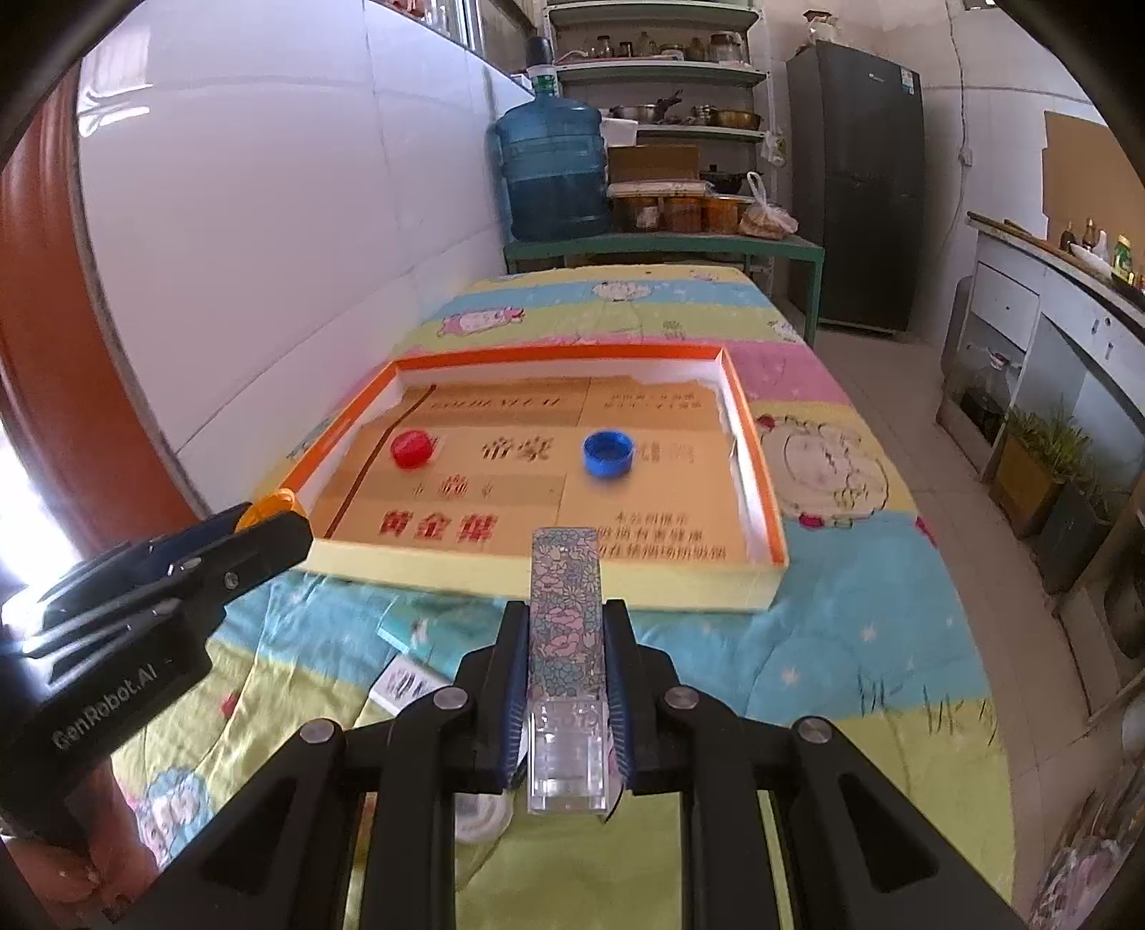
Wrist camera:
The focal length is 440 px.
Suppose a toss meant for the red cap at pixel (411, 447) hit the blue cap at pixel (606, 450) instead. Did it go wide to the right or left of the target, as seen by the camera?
right

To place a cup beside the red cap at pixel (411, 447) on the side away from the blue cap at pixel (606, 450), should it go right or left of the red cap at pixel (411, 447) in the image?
left

